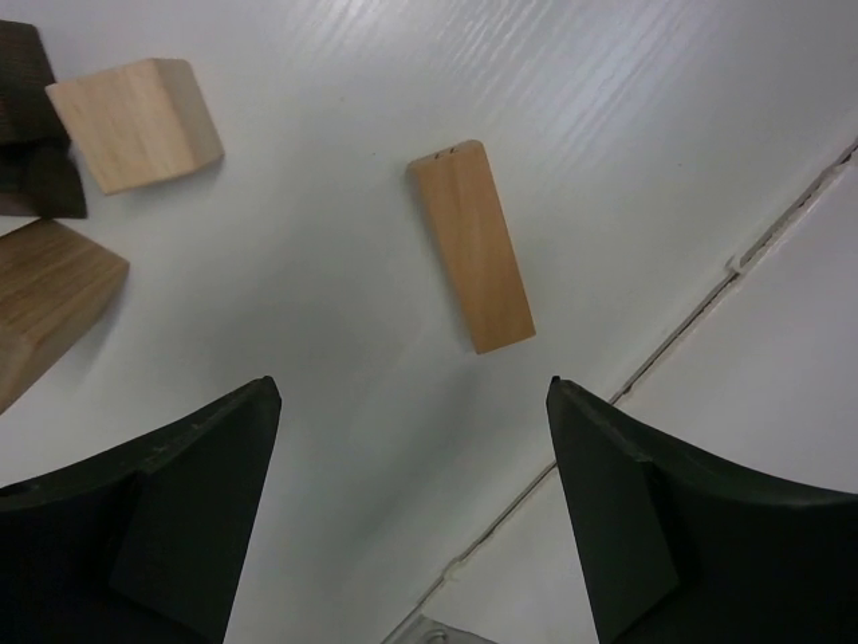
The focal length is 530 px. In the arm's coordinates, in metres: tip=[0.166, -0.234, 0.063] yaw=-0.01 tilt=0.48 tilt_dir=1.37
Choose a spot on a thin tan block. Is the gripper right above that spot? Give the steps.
Thin tan block: pixel (453, 177)
Where the gripper would land: (400, 311)
Error right in the image ≈ 0.018 m
Error up in the image ≈ 0.052 m
Image right, in the arm's axes = (cos(yaw), sin(yaw)) = (cos(-0.01), sin(-0.01)) = (1.000, -0.010)
Image up, in the arm's axes = (-sin(yaw), cos(yaw)) = (0.010, 1.000)
Move = error right * image right + error up * image up = 0.018 * (1.000, -0.010) + 0.052 * (0.010, 1.000) = (0.019, 0.052) m
New position = tip + move = (0.166, -0.234) + (0.019, 0.052) = (0.185, -0.182) m
Length of the move = sqrt(0.019^2 + 0.052^2) = 0.055 m
Lined up (within 0.02 m)? 0.055 >= 0.02, so no
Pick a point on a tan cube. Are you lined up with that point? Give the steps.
Tan cube: pixel (138, 121)
Where the gripper would land: (400, 311)
Error right in the image ≈ -0.069 m
Error up in the image ≈ 0.071 m
Image right, in the arm's axes = (cos(yaw), sin(yaw)) = (cos(-0.01), sin(-0.01)) = (1.000, -0.010)
Image up, in the arm's axes = (-sin(yaw), cos(yaw)) = (0.010, 1.000)
Move = error right * image right + error up * image up = -0.069 * (1.000, -0.010) + 0.071 * (0.010, 1.000) = (-0.068, 0.072) m
New position = tip + move = (0.166, -0.234) + (-0.068, 0.072) = (0.098, -0.162) m
Length of the move = sqrt((-0.068)^2 + 0.072^2) = 0.099 m
Lined up (within 0.02 m)? 0.099 >= 0.02, so no
